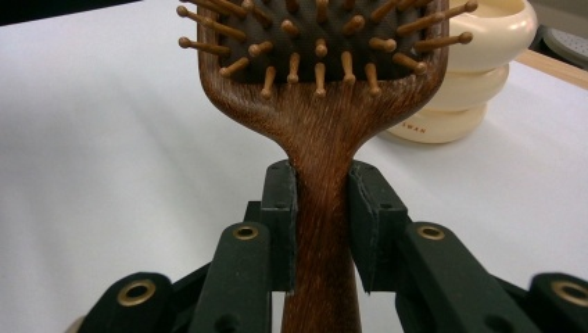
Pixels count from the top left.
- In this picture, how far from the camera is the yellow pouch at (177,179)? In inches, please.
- I can't spot any yellow pouch.
- Guess how far the hairbrush at (319,131) is from the lens. In inches, please.
- roughly 3.1 inches
